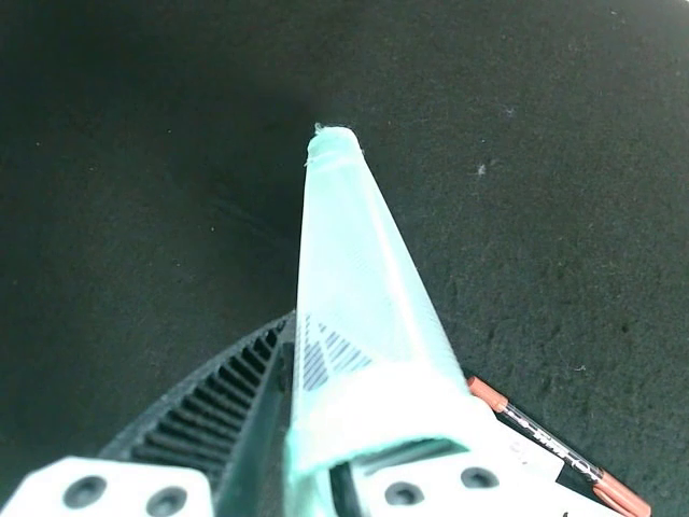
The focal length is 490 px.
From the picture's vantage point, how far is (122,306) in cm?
26.6

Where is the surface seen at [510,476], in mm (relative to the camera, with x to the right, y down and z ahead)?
(27, 34, 74)

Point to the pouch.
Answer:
[349,279]

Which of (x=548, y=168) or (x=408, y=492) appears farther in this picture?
(x=548, y=168)

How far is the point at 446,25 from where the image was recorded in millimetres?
294

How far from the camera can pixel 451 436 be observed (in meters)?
0.084

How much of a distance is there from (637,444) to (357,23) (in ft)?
0.989

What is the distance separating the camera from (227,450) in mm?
90

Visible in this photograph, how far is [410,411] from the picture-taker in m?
0.088

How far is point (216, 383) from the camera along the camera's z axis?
106 mm

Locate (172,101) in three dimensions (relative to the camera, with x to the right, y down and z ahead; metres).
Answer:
(-0.089, -0.084, 0.273)

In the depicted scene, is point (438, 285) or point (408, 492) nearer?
point (408, 492)

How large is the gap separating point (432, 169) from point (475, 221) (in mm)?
40

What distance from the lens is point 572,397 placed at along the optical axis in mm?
291

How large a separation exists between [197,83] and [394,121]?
0.114m

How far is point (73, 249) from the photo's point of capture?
0.264 m

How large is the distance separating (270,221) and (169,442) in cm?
19.7
